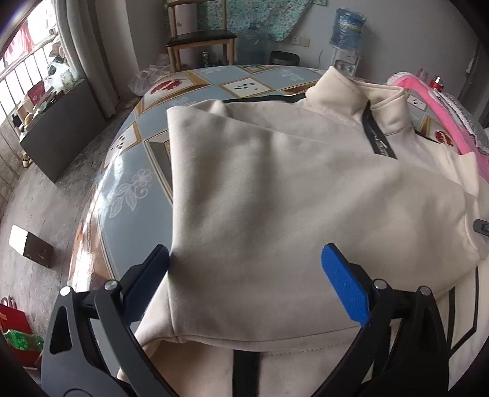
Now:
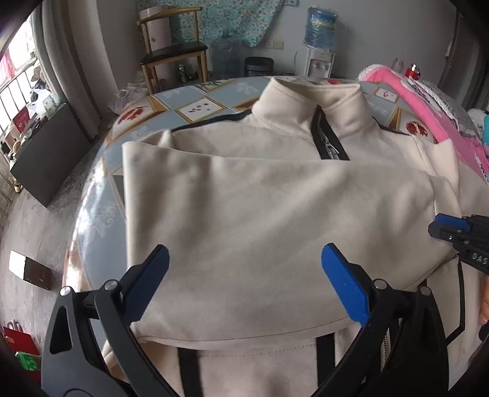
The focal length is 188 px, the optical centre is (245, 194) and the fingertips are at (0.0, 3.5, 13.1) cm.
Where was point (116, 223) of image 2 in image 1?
[152, 194]
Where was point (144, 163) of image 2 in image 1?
[196, 128]
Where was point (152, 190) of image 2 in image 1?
[208, 157]
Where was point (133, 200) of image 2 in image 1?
[183, 167]
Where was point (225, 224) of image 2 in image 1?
[292, 204]
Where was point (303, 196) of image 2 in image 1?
[365, 186]
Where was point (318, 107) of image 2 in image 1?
[368, 102]
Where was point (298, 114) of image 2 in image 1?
[352, 105]
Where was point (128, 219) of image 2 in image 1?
[176, 188]
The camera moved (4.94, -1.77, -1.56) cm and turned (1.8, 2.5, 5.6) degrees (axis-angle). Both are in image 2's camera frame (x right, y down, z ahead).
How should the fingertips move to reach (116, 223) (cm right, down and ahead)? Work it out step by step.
Match in image 1: (152, 194)
Lens distortion: too large to triangulate
Estimated depth ≈ 16.8 cm
Right of the camera ≈ -14.1 cm
Down from the camera ≈ 3.1 cm
From the fingertips = (right, down, depth) - fingertips = (-14.1, 3.1, 16.8) - (0.0, 3.5, 13.1) = (-14.1, -0.4, 3.7) cm
Between the fingers? no
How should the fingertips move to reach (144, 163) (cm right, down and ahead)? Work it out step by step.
Match in image 1: (196, 128)
Lens distortion: too large to triangulate
Estimated depth ≈ 17.6 cm
Right of the camera ≈ -10.7 cm
Down from the camera ≈ -3.4 cm
From the fingertips = (right, down, depth) - fingertips = (-10.7, -3.4, 17.6) - (0.0, 3.5, 13.1) = (-10.7, -6.9, 4.5) cm
Between the fingers? no
